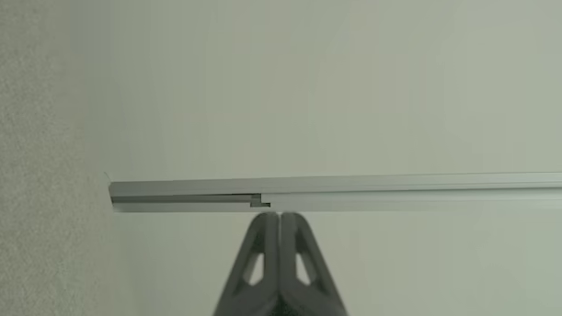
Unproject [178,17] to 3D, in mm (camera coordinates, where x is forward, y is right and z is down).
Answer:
(653, -143, -196)

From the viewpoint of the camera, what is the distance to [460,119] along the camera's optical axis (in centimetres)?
69.4

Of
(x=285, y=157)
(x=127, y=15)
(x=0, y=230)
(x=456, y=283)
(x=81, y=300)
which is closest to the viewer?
(x=0, y=230)

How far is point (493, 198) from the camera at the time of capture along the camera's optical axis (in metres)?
0.732

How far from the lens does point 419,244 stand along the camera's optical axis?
0.772 metres

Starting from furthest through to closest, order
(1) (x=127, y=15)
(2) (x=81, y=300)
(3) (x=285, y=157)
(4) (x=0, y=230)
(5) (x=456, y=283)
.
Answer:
(5) (x=456, y=283), (3) (x=285, y=157), (1) (x=127, y=15), (2) (x=81, y=300), (4) (x=0, y=230)

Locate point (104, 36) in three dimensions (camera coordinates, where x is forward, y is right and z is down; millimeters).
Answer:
(665, -252, -174)

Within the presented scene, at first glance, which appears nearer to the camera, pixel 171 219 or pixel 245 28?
pixel 245 28

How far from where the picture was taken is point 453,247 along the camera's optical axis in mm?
770

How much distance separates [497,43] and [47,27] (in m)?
0.579

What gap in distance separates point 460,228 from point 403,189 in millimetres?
125

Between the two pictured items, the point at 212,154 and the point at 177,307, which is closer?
the point at 212,154

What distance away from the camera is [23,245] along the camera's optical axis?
268mm

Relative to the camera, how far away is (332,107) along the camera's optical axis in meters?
0.693

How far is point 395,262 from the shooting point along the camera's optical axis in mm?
786

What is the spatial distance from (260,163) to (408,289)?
0.359m

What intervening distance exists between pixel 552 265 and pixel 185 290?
2.175 ft

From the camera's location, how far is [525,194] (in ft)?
2.384

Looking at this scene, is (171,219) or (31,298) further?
(171,219)

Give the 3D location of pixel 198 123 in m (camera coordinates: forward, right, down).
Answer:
(0.708, -0.128, -0.053)

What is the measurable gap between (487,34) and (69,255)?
60.4 cm

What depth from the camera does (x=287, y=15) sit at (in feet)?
2.129

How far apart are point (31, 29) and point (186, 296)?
0.634 metres
